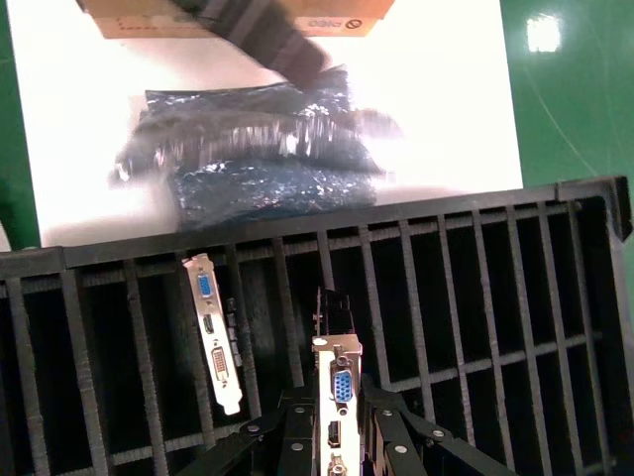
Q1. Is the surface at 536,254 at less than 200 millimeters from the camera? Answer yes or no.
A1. no

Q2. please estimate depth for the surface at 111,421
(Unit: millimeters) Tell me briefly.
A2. The surface at 111,421 has a depth from the camera of 314 millimeters.

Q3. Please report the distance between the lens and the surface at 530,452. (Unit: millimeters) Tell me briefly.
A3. The camera sees the surface at 530,452 at a depth of 392 millimeters.

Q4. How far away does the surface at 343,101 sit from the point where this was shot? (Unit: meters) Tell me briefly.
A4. The surface at 343,101 is at a depth of 0.436 meters.

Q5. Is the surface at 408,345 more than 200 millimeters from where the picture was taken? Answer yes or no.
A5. yes

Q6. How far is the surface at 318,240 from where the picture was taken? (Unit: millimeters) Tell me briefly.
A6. The range from the camera to the surface at 318,240 is 339 millimeters.

